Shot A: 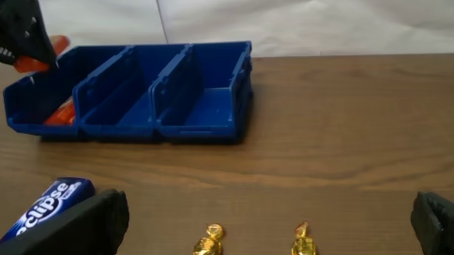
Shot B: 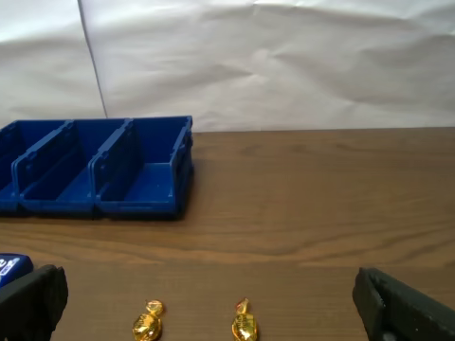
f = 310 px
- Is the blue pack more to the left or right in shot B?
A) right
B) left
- B
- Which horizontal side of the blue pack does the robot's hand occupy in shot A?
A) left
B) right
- B
